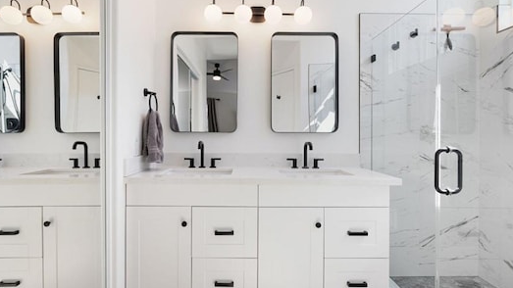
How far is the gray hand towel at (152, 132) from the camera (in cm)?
234.4
